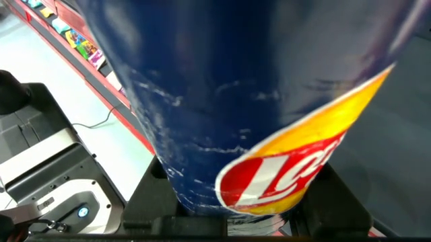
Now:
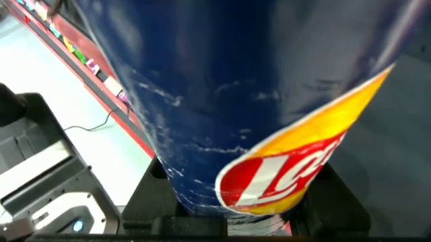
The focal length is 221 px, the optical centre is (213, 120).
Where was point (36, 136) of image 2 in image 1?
[40, 124]
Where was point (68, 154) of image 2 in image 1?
[73, 141]
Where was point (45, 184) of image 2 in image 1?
[49, 171]
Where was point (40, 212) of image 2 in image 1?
[45, 198]
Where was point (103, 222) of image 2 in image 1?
[108, 207]
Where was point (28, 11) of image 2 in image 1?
[30, 8]
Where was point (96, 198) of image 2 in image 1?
[101, 185]
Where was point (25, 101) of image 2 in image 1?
[29, 91]
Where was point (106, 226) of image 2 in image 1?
[112, 212]
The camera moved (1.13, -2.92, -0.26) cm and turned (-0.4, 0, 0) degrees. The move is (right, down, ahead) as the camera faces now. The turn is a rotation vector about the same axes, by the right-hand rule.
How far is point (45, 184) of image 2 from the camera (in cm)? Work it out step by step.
Same point in image 1: (49, 171)
Lens distortion: small
With the camera's turn undone = (49, 171) rotated by (0.4, 0, 0) degrees = (49, 169)
Shift in y = 169 - 184 = -15 px
Pixels from centre = 169 - 120 = 49 px
Depth = (focal length * move down - pixels from centre * move ahead) / shift = (221 * (-2.92) - 49 * (-0.26)) / (-15) = (-645.32 - (-12.74)) / (-15) = -632.58 / (-15) = 42.2 cm
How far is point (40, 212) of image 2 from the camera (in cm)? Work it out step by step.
Same point in image 1: (45, 198)
Lens distortion: small
With the camera's turn undone = (45, 198) rotated by (0.4, 0, 0) degrees = (45, 196)
Shift in y = 196 - 212 = -16 px
Pixels from centre = 196 - 120 = 76 px
Depth = (focal length * move down - pixels from centre * move ahead) / shift = (221 * (-2.92) - 76 * (-0.26)) / (-16) = (-645.32 - (-19.76)) / (-16) = -625.56 / (-16) = 39.1 cm
